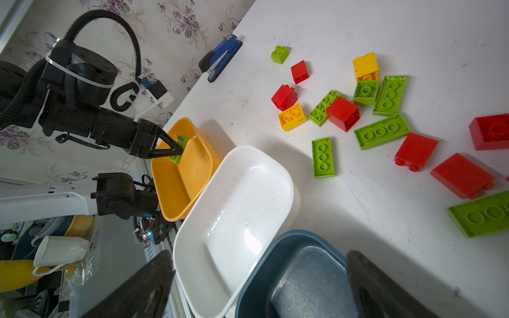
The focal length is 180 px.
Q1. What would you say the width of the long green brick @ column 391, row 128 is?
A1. approx. 0.035m

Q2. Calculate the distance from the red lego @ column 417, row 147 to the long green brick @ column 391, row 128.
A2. approx. 0.042m

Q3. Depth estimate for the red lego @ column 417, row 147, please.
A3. approx. 0.232m

